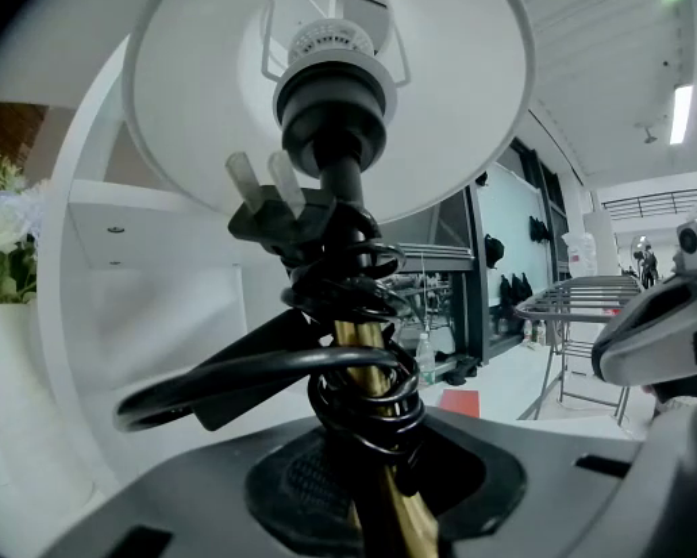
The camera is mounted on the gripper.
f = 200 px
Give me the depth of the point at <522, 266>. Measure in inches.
57.9 in, roughly.
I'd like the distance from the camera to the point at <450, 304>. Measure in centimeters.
It's roughly 126.5 cm from the lens.
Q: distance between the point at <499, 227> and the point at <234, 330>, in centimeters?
Roughly 180.9 cm.
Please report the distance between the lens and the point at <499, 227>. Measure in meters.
The point at <499, 227> sits about 1.364 m away.
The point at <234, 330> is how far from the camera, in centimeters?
Somewhere near 41.3 cm.
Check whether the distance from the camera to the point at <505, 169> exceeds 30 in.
yep
